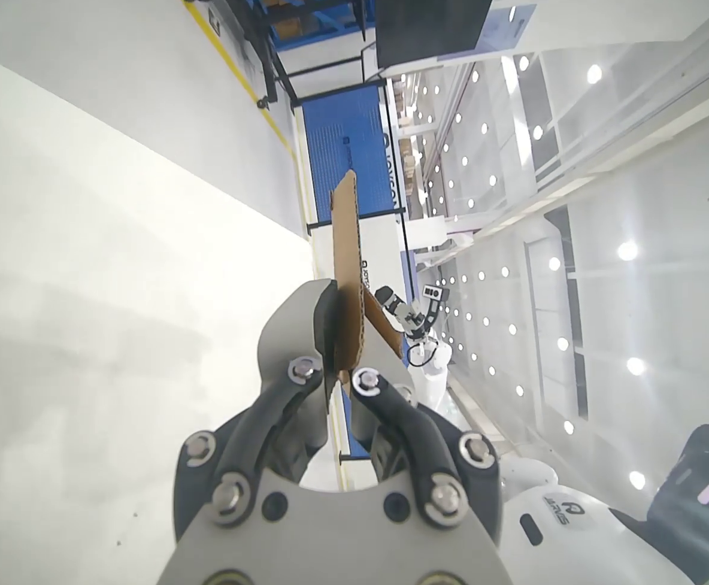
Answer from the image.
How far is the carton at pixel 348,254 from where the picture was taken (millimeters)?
It's roughly 127 millimeters from the lens.

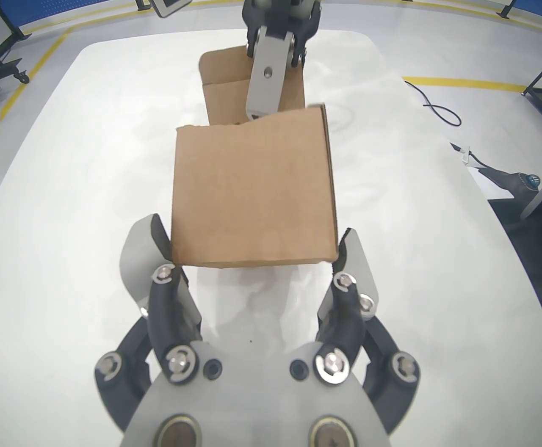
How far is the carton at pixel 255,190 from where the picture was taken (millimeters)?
It's roughly 104 millimeters from the lens.

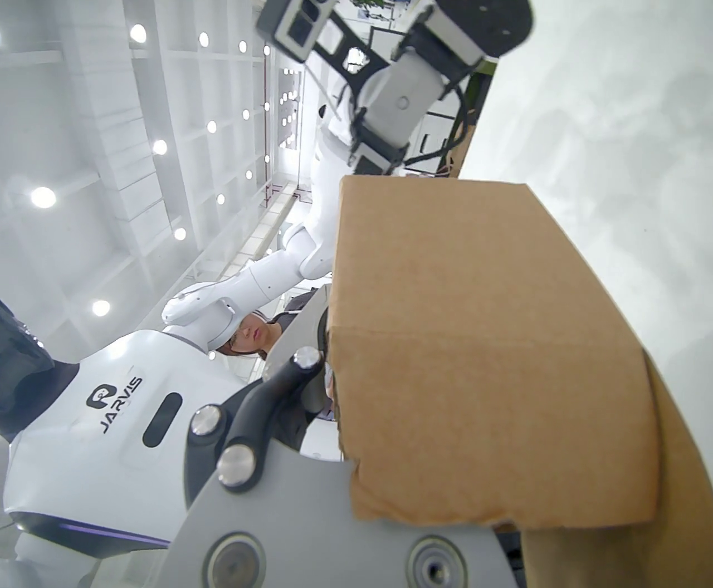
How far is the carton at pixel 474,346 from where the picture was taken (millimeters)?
It's roughly 63 millimeters from the lens.

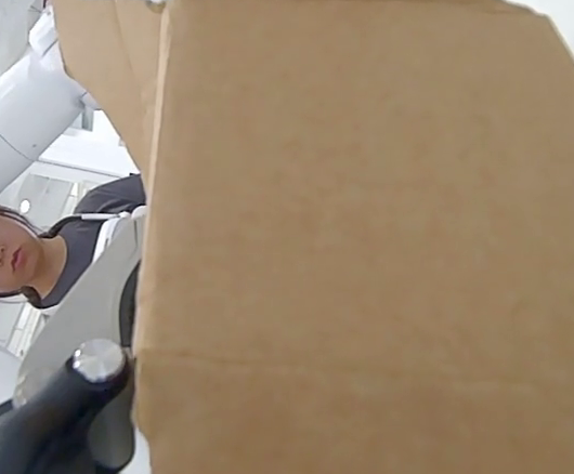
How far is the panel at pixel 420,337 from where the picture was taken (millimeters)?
It's roughly 70 millimeters from the lens.

